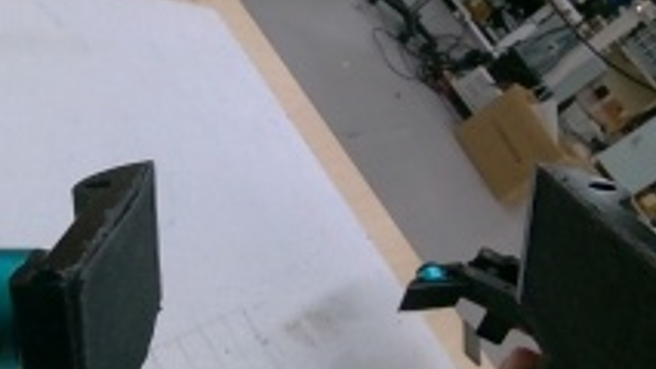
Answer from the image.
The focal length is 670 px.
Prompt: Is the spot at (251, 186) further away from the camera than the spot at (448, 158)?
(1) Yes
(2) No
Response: (2) No

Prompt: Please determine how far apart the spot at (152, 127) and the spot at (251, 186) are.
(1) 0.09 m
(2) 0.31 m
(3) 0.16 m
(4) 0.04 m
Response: (1) 0.09 m

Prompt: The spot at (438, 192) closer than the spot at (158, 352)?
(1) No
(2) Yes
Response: (1) No

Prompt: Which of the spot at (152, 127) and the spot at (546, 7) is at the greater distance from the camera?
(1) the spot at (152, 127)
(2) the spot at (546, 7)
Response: (2) the spot at (546, 7)

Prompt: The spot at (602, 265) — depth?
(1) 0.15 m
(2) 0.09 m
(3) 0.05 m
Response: (2) 0.09 m

